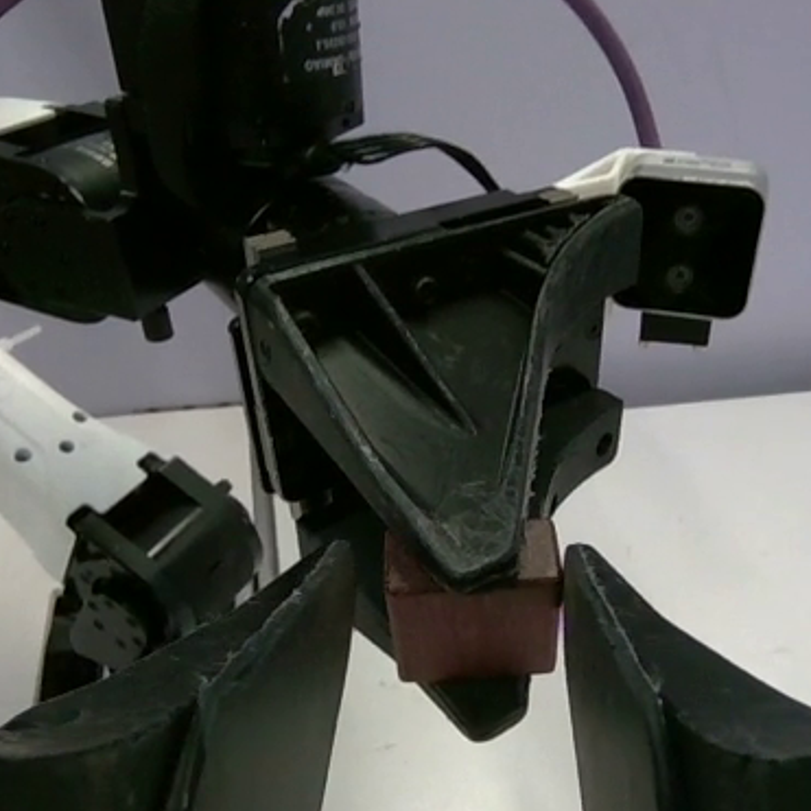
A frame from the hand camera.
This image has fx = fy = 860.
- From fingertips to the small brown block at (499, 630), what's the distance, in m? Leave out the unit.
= 0.014
